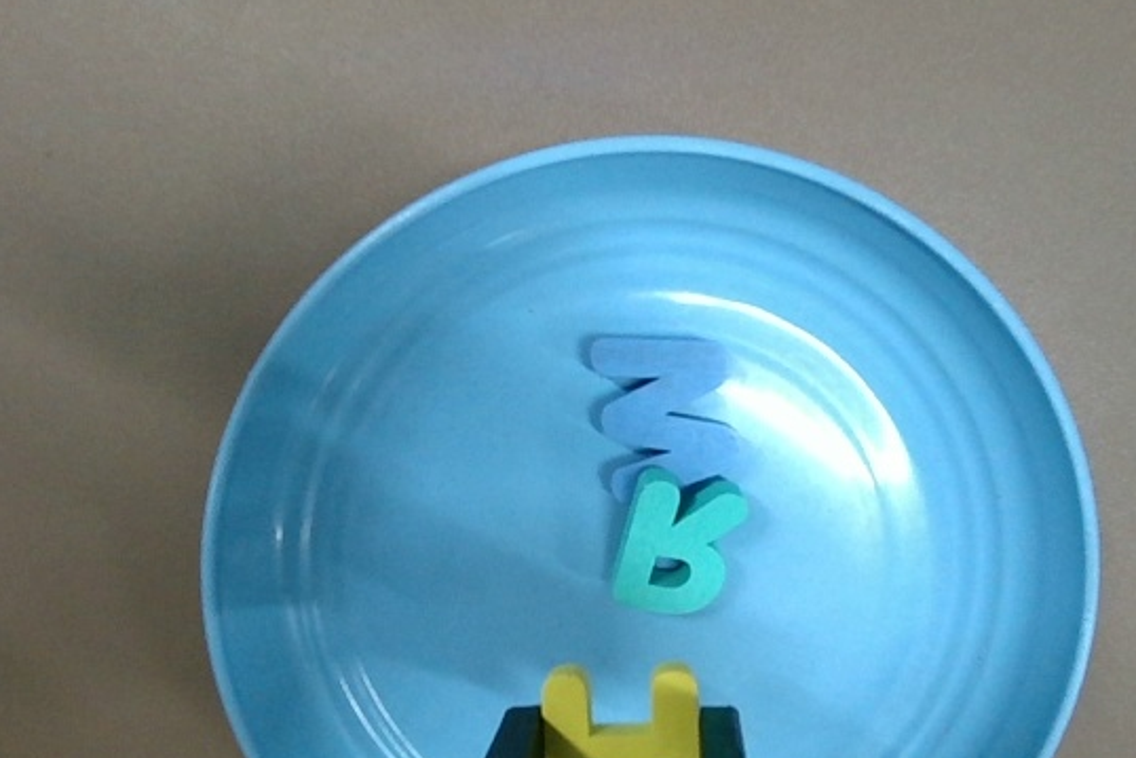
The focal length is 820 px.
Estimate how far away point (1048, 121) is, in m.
0.19
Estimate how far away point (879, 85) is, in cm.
18.7
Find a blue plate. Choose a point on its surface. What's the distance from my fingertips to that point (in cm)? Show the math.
Where the fingertips would meet: pixel (622, 748), depth: about 16.4 cm
Blue plate: pixel (414, 520), depth: about 19.1 cm
Forward = object depth - fingertip depth = 19.1 - 16.4 = 2.7 cm
Right of the fingertips: about -5.0 cm
Down from the fingertips: about -4.3 cm
Straight-line distance = sqrt(forward^2 + right^2 + down^2) = sqrt(2.7^2 + (-5.0)^2 + (-4.3)^2) = 7.1 cm
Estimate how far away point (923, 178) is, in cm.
19.0
